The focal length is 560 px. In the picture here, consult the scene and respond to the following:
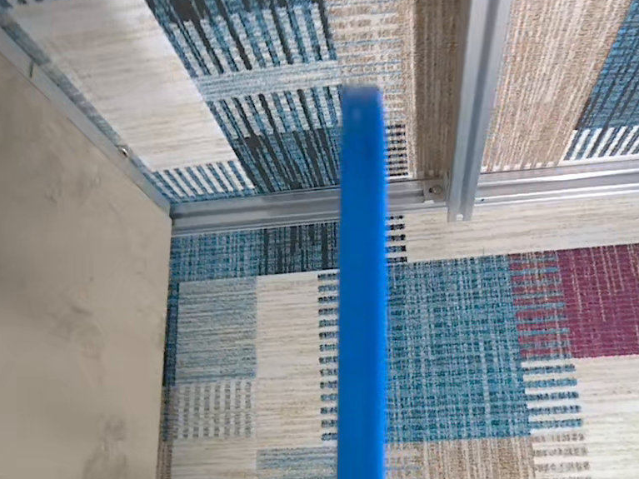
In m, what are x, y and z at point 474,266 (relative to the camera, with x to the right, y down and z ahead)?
(0.203, 0.036, 0.716)

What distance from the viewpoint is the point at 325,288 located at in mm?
745

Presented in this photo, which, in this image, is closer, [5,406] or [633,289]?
[5,406]

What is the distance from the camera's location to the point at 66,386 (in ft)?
1.596

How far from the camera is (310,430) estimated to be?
0.685m

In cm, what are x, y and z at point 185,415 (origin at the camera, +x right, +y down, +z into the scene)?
(-17.0, 21.5, 72.3)

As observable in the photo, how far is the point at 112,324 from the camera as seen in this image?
573 mm

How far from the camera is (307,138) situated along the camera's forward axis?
26.34 inches

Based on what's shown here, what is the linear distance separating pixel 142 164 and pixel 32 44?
219mm

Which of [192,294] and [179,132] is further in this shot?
[192,294]

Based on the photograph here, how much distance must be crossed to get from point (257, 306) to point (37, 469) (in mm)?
352

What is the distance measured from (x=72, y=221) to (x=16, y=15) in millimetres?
159

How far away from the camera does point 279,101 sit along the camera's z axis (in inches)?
23.87

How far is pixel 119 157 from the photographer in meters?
0.628

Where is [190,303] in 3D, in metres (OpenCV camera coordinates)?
(-0.172, 0.085, 0.774)

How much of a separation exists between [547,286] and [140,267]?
49.2cm

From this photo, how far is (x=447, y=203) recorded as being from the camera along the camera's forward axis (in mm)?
687

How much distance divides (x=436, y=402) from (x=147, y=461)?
1.107 ft

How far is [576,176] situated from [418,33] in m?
0.323

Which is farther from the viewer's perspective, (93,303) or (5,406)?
(93,303)

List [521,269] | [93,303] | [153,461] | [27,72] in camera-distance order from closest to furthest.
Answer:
[27,72] < [93,303] < [153,461] < [521,269]

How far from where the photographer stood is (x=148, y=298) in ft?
2.153

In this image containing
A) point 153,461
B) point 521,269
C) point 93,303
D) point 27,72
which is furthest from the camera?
point 521,269
